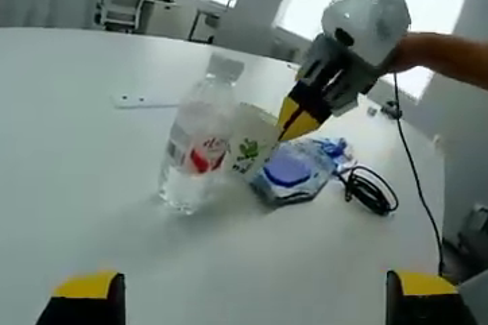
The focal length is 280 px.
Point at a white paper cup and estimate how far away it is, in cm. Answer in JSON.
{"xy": [252, 143], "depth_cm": 31.6}
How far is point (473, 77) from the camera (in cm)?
28.6
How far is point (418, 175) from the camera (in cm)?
81.7
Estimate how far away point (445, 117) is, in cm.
202.6
